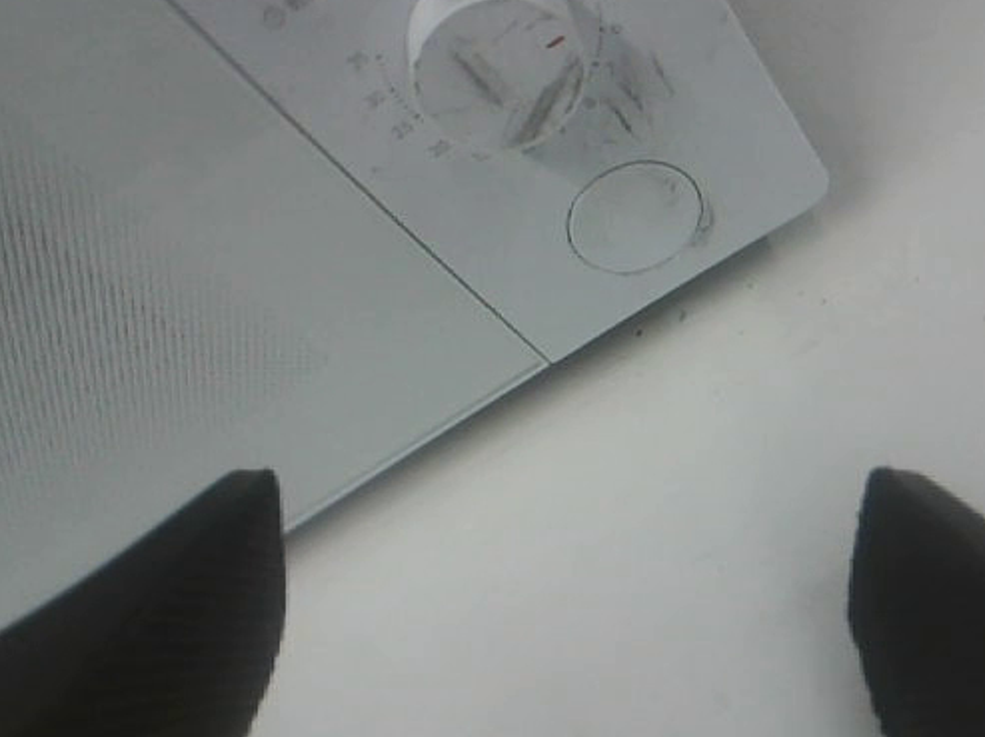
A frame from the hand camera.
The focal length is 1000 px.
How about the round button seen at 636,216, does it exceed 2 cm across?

Yes.

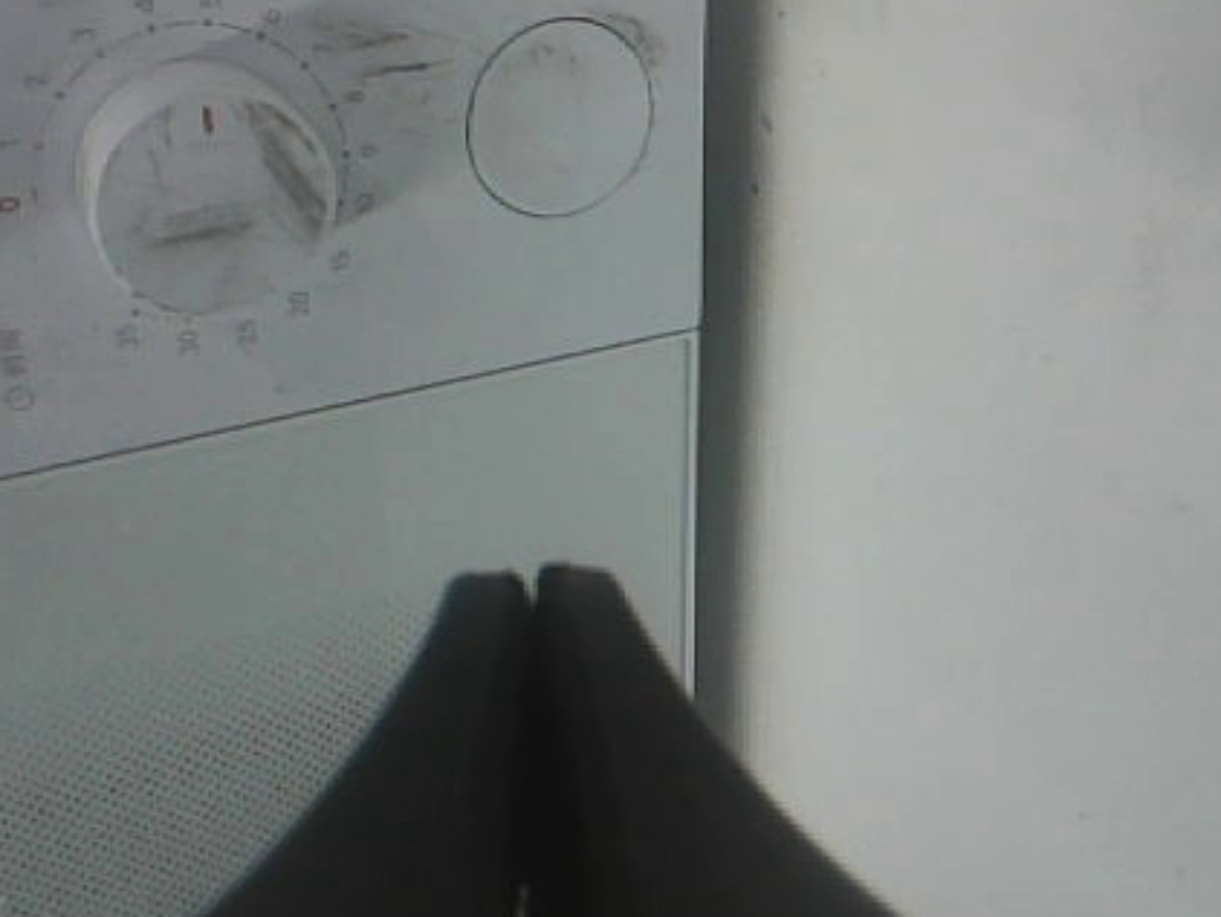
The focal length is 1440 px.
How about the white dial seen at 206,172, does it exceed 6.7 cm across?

No.

